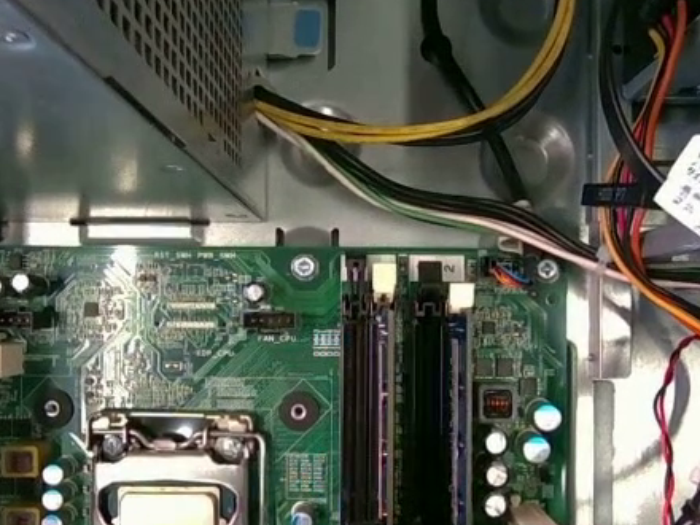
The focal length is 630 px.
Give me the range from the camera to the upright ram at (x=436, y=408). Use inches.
6.8
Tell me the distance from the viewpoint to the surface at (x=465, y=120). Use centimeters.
16.6
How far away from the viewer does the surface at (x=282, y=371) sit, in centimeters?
18.7
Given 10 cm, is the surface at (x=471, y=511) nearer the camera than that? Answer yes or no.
No.
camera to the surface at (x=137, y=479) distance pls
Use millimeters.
180
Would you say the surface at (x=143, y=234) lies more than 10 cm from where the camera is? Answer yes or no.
Yes.
